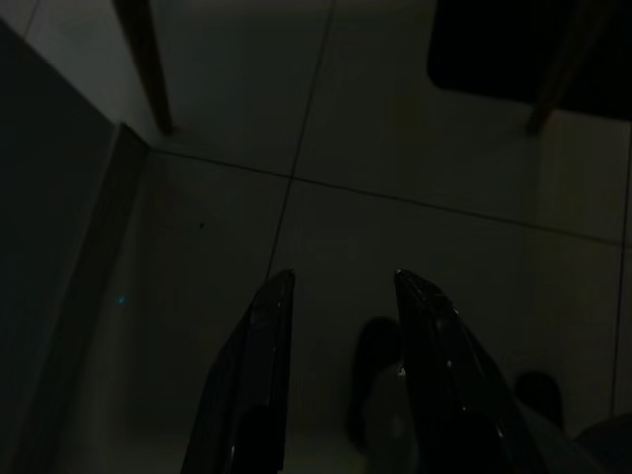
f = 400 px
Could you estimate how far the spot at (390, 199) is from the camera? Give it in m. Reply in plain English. It's about 0.678 metres away.
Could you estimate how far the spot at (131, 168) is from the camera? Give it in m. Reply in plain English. It's about 0.654 metres away.
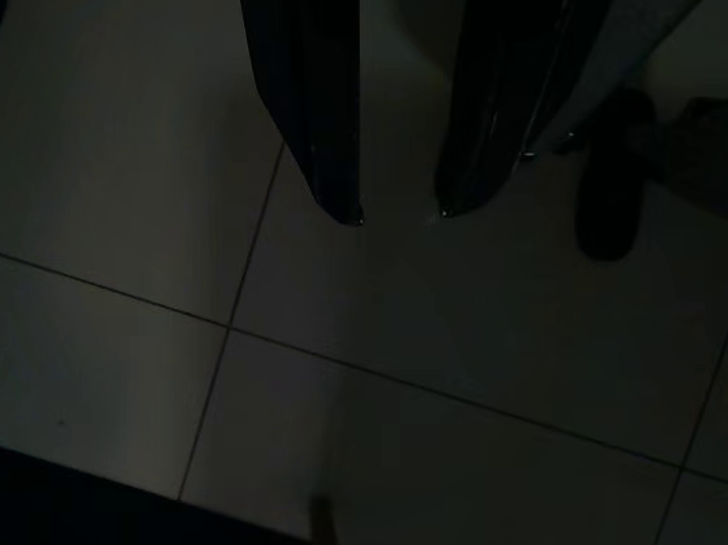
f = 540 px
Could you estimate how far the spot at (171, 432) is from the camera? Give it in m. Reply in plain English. It's about 0.649 metres away.
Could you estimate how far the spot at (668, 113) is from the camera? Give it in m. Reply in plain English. It's about 0.616 metres away.
